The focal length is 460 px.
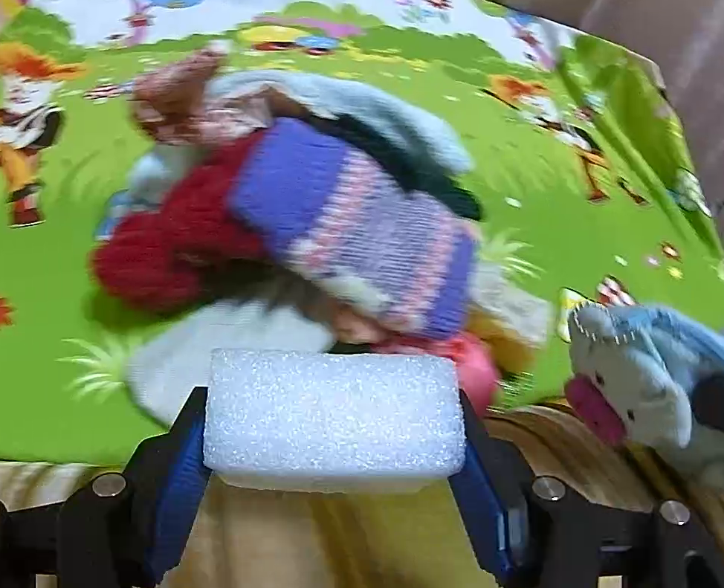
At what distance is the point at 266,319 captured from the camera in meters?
0.227

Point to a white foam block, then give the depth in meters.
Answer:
(334, 416), 0.095 meters

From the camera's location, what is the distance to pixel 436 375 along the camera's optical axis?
0.339 ft

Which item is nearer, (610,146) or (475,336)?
(475,336)

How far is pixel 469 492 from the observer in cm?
9.0

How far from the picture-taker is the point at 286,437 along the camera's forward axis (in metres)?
0.092

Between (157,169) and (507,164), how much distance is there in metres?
0.313

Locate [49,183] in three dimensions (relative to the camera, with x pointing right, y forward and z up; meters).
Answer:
(-0.229, 0.273, 0.080)

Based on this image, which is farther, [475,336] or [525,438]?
[475,336]

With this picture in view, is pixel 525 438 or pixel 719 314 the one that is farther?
pixel 719 314

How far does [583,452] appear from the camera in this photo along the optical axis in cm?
18.7

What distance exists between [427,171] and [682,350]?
16.3cm

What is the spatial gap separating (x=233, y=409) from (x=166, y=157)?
24.6 centimetres

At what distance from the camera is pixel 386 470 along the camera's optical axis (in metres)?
0.093

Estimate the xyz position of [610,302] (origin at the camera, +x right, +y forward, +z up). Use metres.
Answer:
(0.205, 0.338, -0.009)

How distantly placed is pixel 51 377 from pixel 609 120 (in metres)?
0.670

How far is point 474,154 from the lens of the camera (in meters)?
0.411

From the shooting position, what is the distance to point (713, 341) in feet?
0.434
